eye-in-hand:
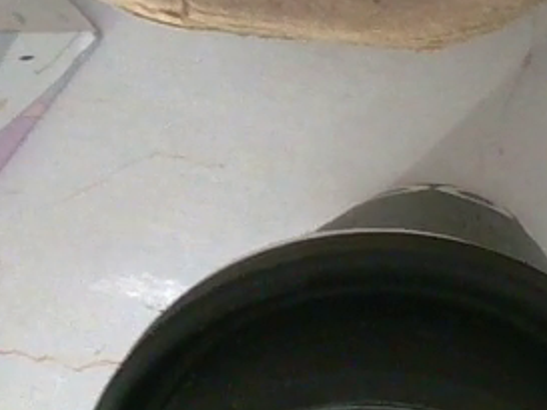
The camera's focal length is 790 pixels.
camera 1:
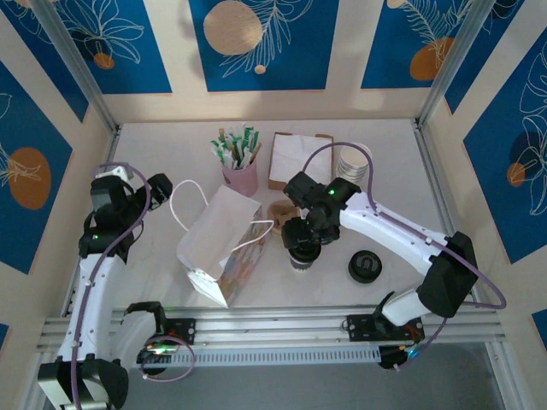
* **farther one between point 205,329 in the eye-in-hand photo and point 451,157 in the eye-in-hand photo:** point 451,157 in the eye-in-hand photo
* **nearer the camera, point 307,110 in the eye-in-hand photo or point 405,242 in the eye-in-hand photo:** point 405,242 in the eye-in-hand photo
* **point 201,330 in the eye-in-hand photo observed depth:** 0.102 m
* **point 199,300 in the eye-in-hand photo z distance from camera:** 0.102 m
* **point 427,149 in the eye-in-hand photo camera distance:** 0.207 m
